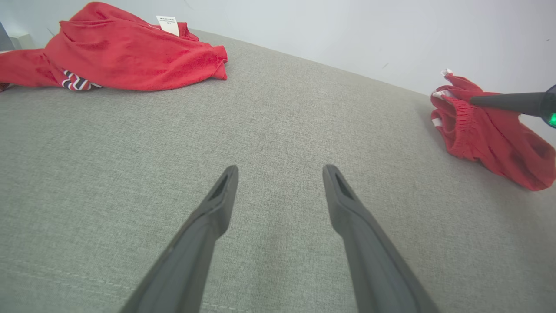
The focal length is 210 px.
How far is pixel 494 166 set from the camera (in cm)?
27.4

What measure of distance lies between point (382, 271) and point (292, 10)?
2.121ft

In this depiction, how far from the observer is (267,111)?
26.1 centimetres

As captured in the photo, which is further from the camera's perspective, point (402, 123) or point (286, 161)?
point (402, 123)

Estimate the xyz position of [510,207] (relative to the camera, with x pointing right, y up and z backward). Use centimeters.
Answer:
(29.4, -5.3, -24.8)

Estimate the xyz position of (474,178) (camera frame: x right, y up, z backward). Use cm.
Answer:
(25.8, -1.8, -26.4)

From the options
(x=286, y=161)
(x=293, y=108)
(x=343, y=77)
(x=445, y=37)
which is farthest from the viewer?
(x=445, y=37)

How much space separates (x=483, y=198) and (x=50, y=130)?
47.9cm

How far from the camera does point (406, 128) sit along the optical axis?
0.997ft

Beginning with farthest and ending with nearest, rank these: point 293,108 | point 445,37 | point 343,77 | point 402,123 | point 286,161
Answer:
point 445,37 → point 343,77 → point 402,123 → point 293,108 → point 286,161

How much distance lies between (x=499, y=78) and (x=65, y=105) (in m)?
0.965

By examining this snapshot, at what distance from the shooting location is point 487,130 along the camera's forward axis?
10.13 inches

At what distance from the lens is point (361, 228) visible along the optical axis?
72mm

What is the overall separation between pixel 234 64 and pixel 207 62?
5.5cm

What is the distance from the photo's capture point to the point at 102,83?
218 millimetres

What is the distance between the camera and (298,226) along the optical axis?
0.185 meters

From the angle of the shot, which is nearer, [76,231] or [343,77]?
[76,231]

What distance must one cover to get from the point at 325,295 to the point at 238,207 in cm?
9.8

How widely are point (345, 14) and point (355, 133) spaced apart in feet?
1.454

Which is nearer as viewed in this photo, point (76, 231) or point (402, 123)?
point (76, 231)

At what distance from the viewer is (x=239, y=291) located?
0.488 ft

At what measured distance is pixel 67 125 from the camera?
0.196m

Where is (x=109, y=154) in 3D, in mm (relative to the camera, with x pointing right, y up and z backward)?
(-153, 10, -188)
